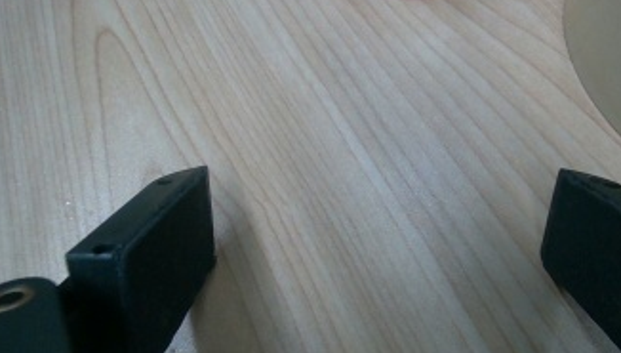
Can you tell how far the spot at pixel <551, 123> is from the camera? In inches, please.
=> 4.5
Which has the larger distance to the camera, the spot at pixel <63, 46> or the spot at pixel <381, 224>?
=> spot at pixel <63, 46>
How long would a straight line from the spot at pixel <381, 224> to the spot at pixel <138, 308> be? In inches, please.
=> 2.4
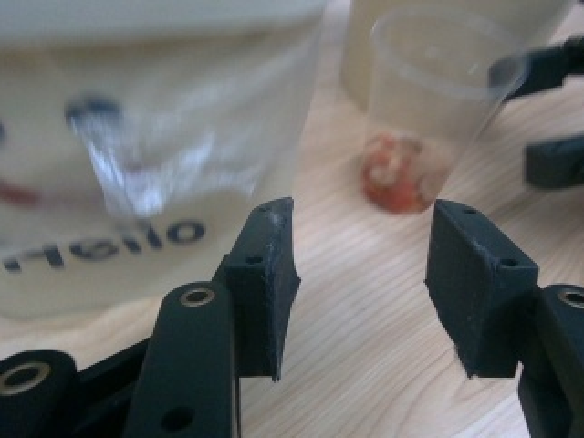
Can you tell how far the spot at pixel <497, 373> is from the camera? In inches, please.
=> 2.9
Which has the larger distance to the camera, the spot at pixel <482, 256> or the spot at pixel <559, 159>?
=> spot at pixel <559, 159>
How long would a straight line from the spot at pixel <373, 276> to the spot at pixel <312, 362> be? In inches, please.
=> 2.2
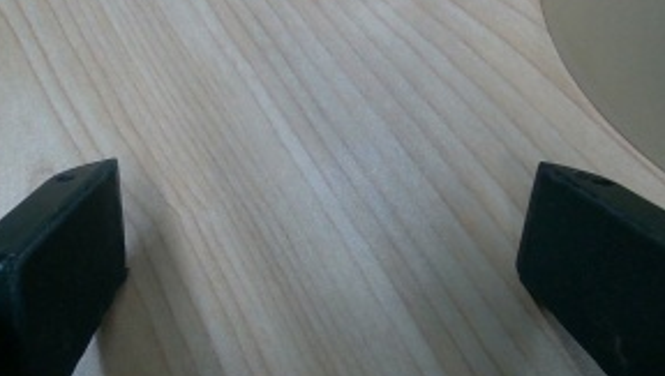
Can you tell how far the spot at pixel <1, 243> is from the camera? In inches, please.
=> 2.3
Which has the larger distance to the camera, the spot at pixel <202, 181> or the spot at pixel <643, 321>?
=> spot at pixel <202, 181>
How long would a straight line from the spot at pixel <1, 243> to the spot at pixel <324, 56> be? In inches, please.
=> 3.5
